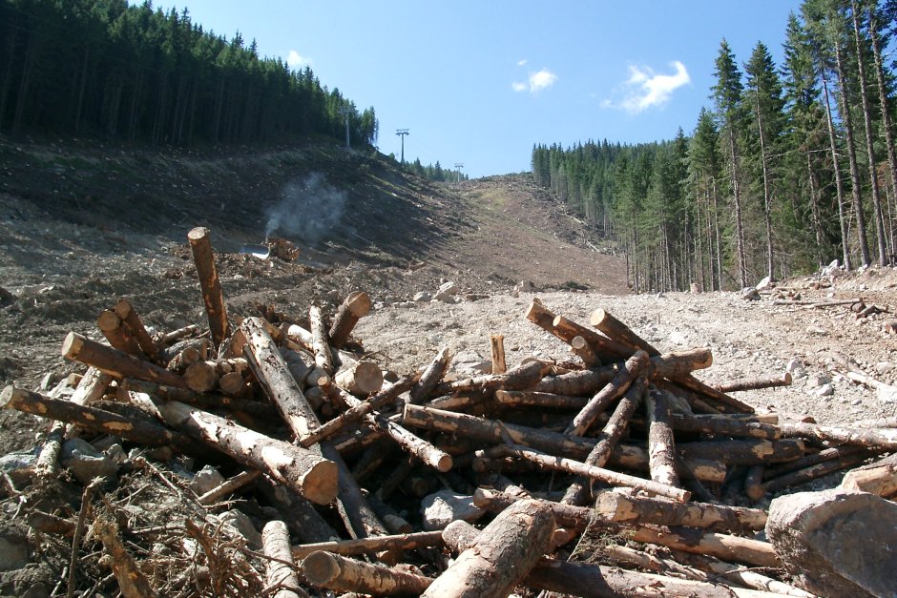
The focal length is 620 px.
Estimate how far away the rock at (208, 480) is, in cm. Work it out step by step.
Endpoints: (193, 490), (217, 470)
Physical size ≈ 28.9 cm
Size in the image = √((217 − 193)² + (490 − 470)²) = 31 px
Depth = focal length × physical size / size in the image = 620 × 28.9 / 31 = 578.0 cm
